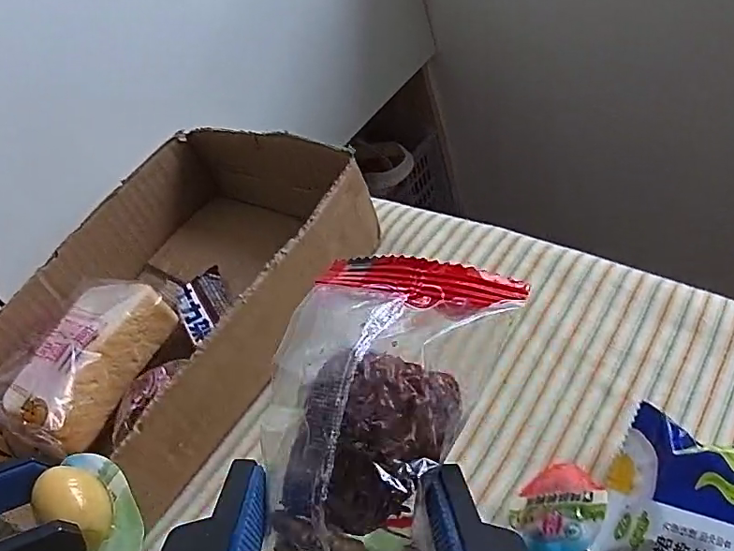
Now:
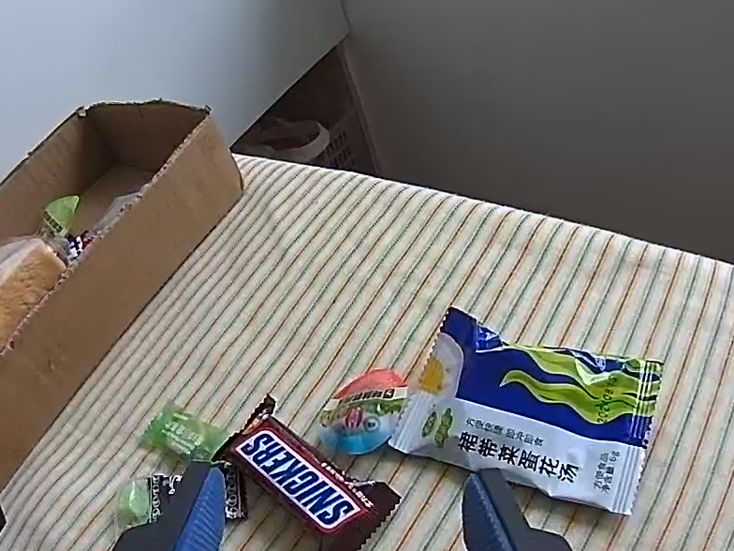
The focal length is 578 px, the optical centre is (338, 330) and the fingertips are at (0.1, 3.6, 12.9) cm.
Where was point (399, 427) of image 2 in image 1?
[597, 533]
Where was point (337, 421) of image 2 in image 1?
[531, 525]
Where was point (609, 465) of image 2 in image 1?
out of view
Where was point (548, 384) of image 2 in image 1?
out of view
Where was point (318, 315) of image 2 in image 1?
[489, 397]
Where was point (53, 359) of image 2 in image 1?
[184, 439]
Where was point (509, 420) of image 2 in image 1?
[703, 523]
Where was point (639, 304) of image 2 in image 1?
out of view
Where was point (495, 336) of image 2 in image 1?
[684, 433]
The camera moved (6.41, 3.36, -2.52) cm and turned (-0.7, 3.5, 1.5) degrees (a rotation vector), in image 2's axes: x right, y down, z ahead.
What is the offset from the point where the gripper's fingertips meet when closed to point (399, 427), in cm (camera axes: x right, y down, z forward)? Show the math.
In image 1: (597, 533)
Lens distortion: too large to triangulate
Depth by eye ≈ 23.5 cm
Right of the camera = (x - centre x) · depth / focal length = (399 - 338) · 23.5 / 578 = 2.5 cm
Down from the camera = (y - centre y) · depth / focal length = (427 - 330) · 23.5 / 578 = 3.9 cm
Offset = (right, down, depth) - fingertips = (2.5, 3.9, 23.5) - (0.1, 3.6, 12.9) = (2.4, 0.3, 10.6) cm
Between the fingers? no
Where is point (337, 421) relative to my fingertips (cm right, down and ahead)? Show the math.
In image 1: (531, 525)
Lens distortion: too large to triangulate
Depth by eye ≈ 23.4 cm
Right of the camera = (x - centre x) · depth / focal length = (337 - 338) · 23.4 / 578 = 0.0 cm
Down from the camera = (y - centre y) · depth / focal length = (421 - 330) · 23.4 / 578 = 3.7 cm
Offset = (right, down, depth) - fingertips = (0.0, 3.7, 23.4) - (0.1, 3.6, 12.9) = (-0.1, 0.1, 10.5) cm
Between the fingers? no
